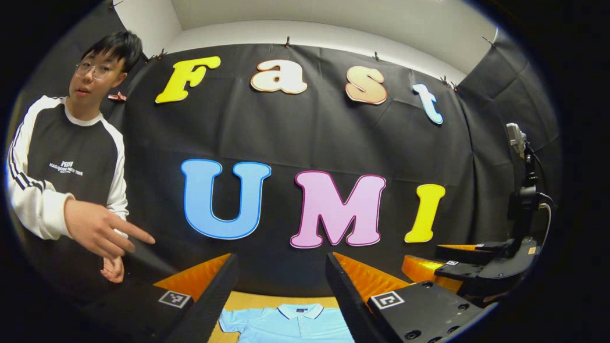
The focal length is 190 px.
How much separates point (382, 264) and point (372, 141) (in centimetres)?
60.1

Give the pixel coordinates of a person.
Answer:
(66, 161)

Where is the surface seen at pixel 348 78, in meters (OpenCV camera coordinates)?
(0.212, -0.493, 0.772)

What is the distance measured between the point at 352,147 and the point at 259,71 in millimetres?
551

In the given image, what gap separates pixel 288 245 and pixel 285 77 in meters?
0.776

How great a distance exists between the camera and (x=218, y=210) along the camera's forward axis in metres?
0.589

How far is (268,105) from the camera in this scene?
682 mm

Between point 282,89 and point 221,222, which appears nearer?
point 221,222

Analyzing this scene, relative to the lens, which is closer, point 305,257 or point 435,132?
point 305,257

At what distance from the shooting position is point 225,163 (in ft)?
2.018

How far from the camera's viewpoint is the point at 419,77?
0.879 m

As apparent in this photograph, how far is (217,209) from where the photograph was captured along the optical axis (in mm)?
589

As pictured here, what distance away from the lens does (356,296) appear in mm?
77

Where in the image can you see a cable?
(549, 221)

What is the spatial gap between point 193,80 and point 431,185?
1.197 m

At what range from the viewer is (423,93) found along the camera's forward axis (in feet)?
2.638

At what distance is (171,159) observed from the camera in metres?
0.571

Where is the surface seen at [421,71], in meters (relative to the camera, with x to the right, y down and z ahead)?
(0.870, -0.808, 0.965)

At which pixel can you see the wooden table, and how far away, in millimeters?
(246, 300), 563 millimeters
